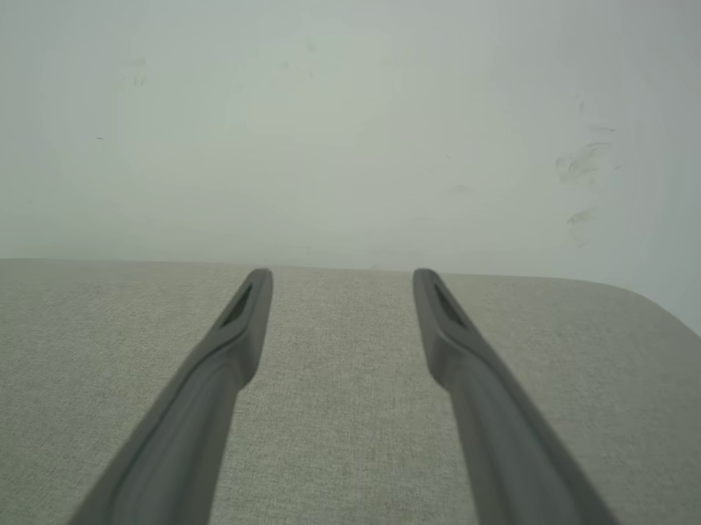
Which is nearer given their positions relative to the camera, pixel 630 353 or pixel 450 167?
pixel 630 353

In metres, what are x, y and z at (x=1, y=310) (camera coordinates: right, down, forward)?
(-0.404, 0.056, 0.385)

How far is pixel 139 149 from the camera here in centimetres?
62.6

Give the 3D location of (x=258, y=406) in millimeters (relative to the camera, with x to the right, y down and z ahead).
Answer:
(-69, 108, 264)

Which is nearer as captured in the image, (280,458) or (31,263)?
(280,458)

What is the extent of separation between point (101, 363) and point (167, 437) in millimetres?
312

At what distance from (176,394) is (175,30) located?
667mm

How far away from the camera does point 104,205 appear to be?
0.68m

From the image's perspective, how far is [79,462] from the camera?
8.75 inches

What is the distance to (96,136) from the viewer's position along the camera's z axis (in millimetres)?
624

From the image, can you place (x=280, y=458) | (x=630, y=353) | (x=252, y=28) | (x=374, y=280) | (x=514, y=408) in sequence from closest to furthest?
(x=514, y=408), (x=280, y=458), (x=630, y=353), (x=374, y=280), (x=252, y=28)

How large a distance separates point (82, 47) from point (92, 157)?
0.19 meters

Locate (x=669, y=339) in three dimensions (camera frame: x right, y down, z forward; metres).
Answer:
(0.320, 0.077, 0.353)

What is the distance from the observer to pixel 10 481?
0.687 feet

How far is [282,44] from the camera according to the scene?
1.779 ft

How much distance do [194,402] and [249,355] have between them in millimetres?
19

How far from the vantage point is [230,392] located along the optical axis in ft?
0.25

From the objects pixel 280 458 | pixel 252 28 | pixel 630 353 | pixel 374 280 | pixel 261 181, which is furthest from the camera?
pixel 261 181

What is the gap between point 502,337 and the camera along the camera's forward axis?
1.129ft

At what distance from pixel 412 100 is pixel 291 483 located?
1.769 ft

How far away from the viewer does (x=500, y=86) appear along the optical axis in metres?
0.54

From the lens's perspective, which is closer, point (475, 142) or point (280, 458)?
point (280, 458)

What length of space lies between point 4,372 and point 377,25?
2.014ft
